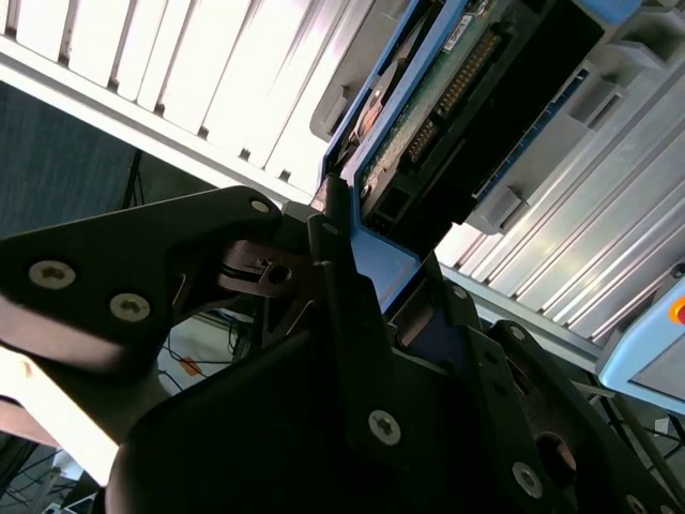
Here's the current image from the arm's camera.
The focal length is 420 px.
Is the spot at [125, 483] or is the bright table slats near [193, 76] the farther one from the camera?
bright table slats near [193, 76]

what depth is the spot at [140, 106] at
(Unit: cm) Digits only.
35.9

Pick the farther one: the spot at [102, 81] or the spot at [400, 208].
spot at [102, 81]

